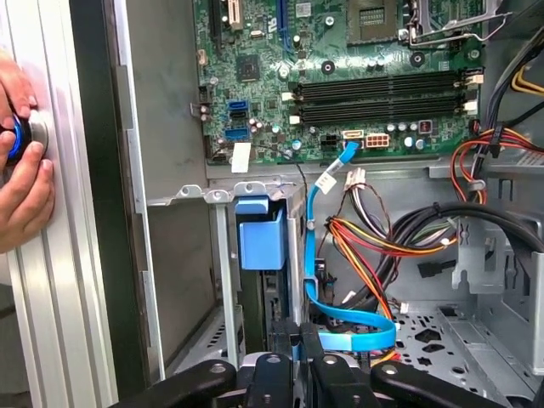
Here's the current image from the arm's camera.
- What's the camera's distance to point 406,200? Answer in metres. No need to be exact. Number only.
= 0.31
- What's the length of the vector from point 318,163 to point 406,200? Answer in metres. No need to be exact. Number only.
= 0.09
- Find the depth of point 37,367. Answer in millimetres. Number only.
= 417
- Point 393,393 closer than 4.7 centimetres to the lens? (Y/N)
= N
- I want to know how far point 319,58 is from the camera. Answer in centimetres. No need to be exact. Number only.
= 30
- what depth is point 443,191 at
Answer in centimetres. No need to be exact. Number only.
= 30
